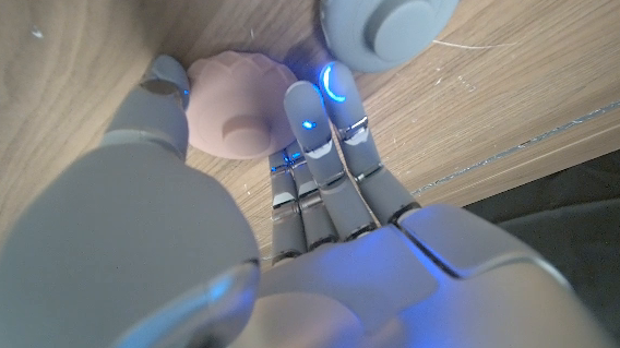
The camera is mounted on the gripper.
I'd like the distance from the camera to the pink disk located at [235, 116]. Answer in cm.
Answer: 12.6
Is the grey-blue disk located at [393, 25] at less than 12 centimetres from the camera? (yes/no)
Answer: Yes
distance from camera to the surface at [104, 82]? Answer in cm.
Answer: 12.3
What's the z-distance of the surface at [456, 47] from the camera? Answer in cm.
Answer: 14.8
